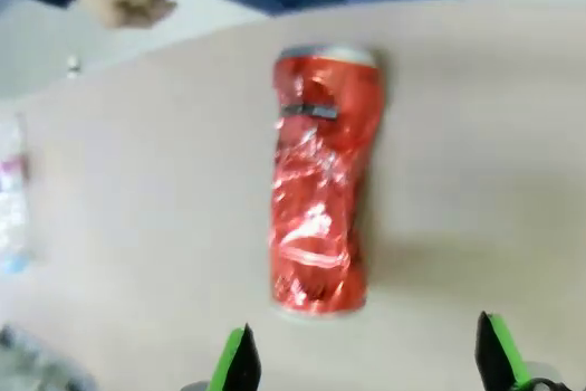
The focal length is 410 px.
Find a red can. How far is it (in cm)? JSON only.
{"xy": [328, 86], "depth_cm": 17.2}
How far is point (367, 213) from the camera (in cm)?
22.4
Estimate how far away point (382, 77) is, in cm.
20.3
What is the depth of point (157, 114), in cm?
25.9
